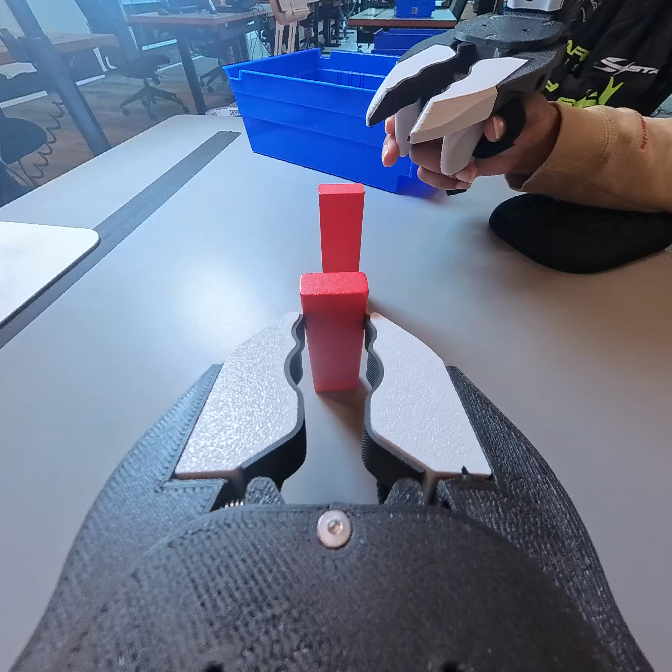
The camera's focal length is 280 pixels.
Relative to the camera, pixel 475,486 sits at a depth of 0.2 ft.
Of pixel 39,95 and pixel 240,335, the one in front from the camera's view is pixel 240,335.
A straight line from pixel 55,3 to pixel 39,95 would be 4.4 ft long.
Pixel 250,26 has a depth from the camera of 8.8 ft.
